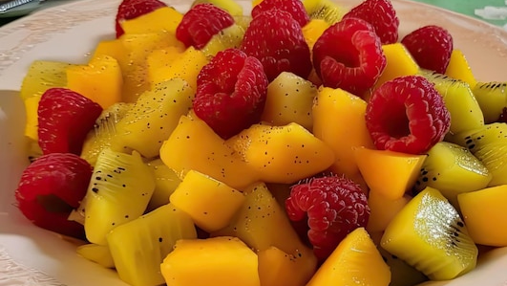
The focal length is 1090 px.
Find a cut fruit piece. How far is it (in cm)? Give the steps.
Pixel: (282, 152)
Opposite edges: (229, 143), (333, 160)
Size in the image = sqrt((333 - 229)^2 + (160 - 143)^2) = 105 px
True size: about 2.9 cm
Distance = focal length * true size / size in the image = 1090 * 2.9 / 105 = 30.1 cm
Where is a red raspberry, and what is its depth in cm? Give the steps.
Pixel: (230, 92)
Opposite edges: (220, 135), (241, 51)
Size in the image = sqrt((241 - 220)^2 + (135 - 51)^2) = 87 px
True size: about 2.5 cm
Distance = focal length * true size / size in the image = 1090 * 2.5 / 87 = 31.3 cm
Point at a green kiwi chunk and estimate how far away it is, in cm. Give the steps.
Pixel: (431, 237)
Opposite edges: (399, 210), (470, 270)
Size in the image = sqrt((470 - 399)^2 + (270 - 210)^2) = 93 px
True size: about 2.4 cm
Distance = focal length * true size / size in the image = 1090 * 2.4 / 93 = 28.1 cm
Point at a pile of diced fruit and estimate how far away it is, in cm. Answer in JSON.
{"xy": [283, 152], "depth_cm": 30.0}
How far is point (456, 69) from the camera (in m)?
0.365
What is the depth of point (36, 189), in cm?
29.3
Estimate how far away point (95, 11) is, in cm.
40.5
